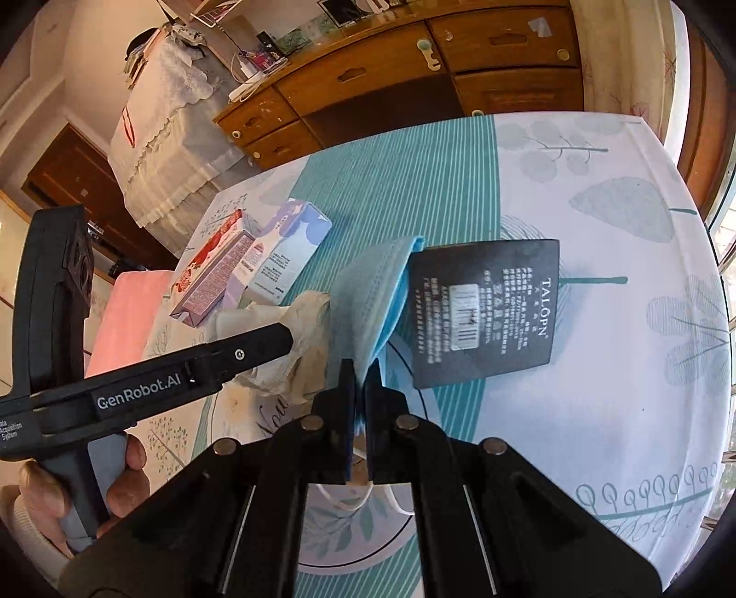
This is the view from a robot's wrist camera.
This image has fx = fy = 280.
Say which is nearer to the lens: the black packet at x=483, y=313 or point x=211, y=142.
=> Closer: the black packet at x=483, y=313
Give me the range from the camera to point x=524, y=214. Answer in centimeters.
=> 16.0 centimeters, roughly.
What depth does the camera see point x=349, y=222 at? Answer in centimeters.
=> Depth: 23.5 centimeters.
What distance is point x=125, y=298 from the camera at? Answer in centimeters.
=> Close to 106.3 centimeters.
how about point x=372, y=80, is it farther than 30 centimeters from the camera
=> Yes.
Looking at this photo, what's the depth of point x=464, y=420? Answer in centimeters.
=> Roughly 12.6 centimeters from the viewpoint.
